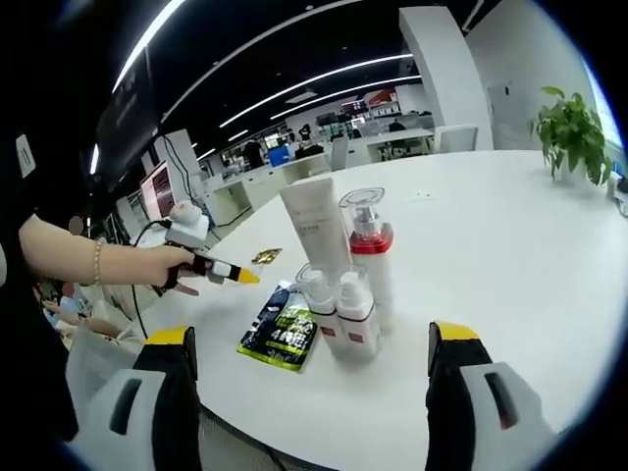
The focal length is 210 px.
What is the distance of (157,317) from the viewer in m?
0.409

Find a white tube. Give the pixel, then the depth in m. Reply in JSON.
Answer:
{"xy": [316, 229], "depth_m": 0.206}

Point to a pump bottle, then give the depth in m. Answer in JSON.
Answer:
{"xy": [367, 246], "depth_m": 0.178}

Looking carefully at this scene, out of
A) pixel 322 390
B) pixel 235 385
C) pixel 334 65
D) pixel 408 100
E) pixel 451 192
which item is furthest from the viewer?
pixel 408 100

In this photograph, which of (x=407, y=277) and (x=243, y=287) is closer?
(x=407, y=277)

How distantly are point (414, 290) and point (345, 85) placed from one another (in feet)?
20.126

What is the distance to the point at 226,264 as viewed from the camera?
1.072ft

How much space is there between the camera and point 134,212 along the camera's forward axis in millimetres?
3833

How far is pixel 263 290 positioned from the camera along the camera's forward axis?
0.389 m

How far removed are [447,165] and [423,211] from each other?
0.467 m

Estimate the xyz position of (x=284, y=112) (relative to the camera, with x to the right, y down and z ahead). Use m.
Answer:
(-0.782, -3.547, 5.137)

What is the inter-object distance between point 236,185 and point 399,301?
4021 millimetres

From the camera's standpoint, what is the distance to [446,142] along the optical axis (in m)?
0.927

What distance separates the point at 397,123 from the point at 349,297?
3806 mm

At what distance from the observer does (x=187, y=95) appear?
2.681 meters

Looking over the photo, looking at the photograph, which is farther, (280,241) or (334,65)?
(334,65)

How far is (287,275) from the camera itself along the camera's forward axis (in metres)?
0.413

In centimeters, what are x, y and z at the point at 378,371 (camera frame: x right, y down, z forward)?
(7.3, 14.8, 18.4)

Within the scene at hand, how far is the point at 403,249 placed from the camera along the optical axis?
355 mm
